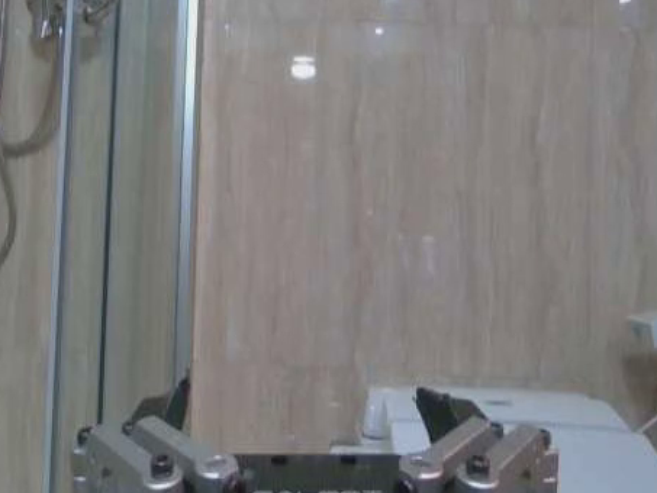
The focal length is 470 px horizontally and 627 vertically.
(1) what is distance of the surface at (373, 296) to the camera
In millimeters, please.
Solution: It's 1058mm away.
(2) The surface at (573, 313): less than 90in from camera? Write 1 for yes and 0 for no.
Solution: 1
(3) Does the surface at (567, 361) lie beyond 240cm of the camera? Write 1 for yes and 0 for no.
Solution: 0
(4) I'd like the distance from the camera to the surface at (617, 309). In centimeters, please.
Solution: Maybe 107.4cm.
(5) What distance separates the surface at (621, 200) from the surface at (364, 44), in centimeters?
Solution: Estimated: 62.8cm.
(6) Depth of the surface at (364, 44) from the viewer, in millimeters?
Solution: Approximately 1120mm.
